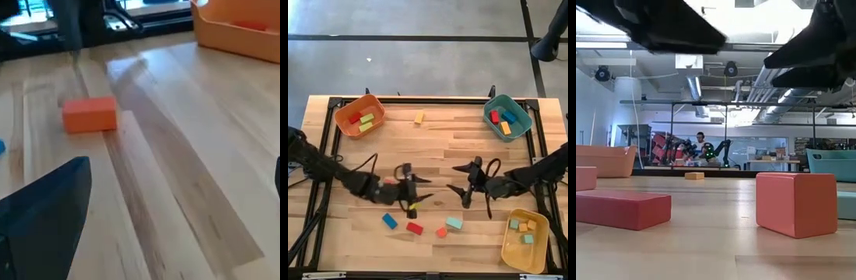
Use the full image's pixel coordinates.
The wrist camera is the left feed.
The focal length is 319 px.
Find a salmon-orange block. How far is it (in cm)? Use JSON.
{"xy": [90, 114], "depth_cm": 36.1}
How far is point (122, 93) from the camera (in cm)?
43.8
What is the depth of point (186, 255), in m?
0.244
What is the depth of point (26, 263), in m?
0.065
